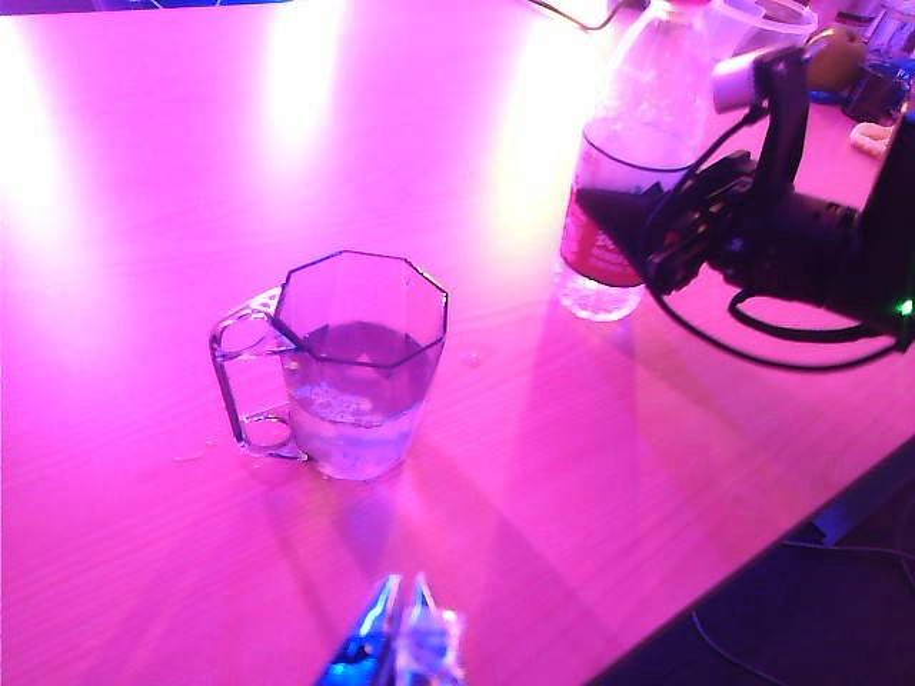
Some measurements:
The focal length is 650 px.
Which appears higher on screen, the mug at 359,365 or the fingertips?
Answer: The mug at 359,365
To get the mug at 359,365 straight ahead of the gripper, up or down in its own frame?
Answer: Down
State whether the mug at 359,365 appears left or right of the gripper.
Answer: Left
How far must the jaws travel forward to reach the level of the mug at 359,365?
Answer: 174 millimetres
